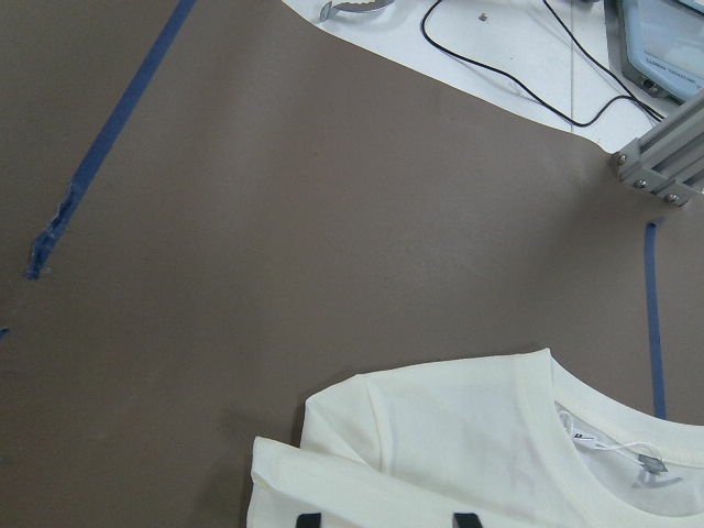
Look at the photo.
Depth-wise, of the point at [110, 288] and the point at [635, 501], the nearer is the point at [110, 288].
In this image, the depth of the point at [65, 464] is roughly 0.23 metres.
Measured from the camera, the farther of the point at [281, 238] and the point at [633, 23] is the point at [633, 23].
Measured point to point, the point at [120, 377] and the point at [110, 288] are 0.05 metres apart.
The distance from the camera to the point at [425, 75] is 0.41 metres.
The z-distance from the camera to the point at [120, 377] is 0.25 metres.
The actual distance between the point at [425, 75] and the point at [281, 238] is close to 0.20 metres.
